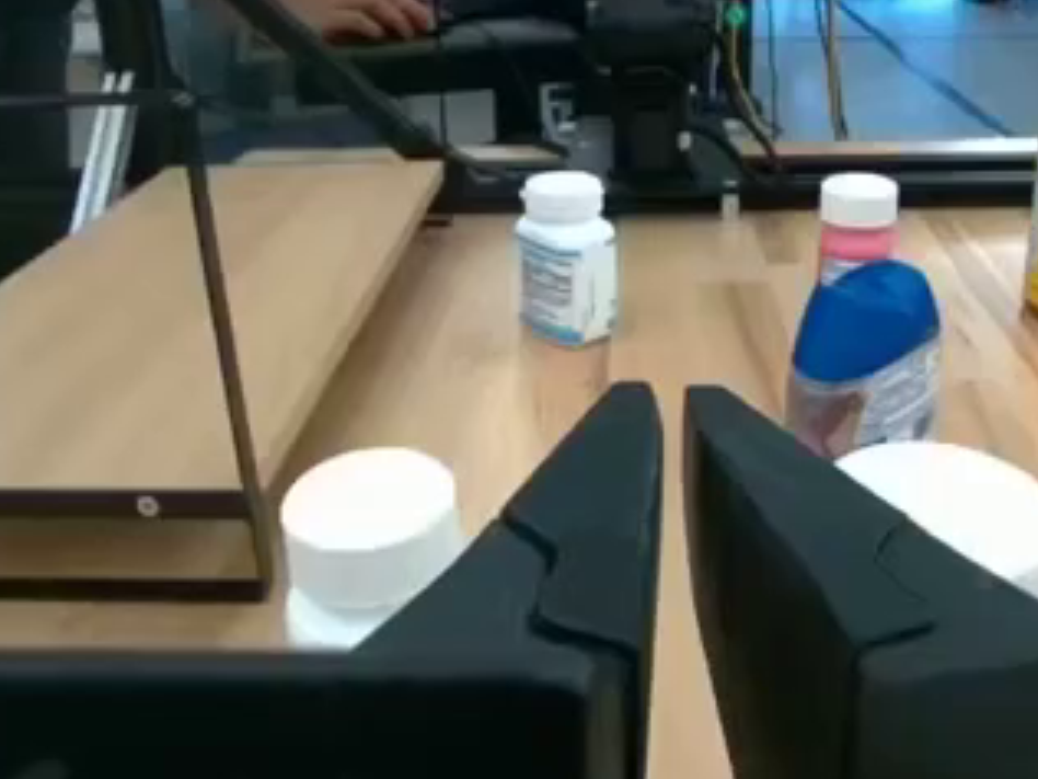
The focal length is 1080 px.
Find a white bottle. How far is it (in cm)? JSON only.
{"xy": [566, 235], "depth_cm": 54.2}
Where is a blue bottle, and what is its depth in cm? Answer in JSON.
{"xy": [865, 363], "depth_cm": 37.6}
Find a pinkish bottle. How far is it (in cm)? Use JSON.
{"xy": [858, 198], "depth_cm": 53.8}
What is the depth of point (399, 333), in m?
0.59
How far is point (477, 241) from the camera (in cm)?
72.2
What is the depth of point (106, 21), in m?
0.72
